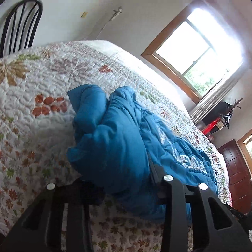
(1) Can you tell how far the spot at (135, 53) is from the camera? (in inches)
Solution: Around 67.4 in
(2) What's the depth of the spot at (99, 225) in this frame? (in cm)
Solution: Around 11.9 cm
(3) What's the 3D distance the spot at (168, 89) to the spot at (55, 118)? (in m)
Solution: Around 0.975 m
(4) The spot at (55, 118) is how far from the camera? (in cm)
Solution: Around 19.2 cm
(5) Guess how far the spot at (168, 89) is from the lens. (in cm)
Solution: Around 96.8 cm
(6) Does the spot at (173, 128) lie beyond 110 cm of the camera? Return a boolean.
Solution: False
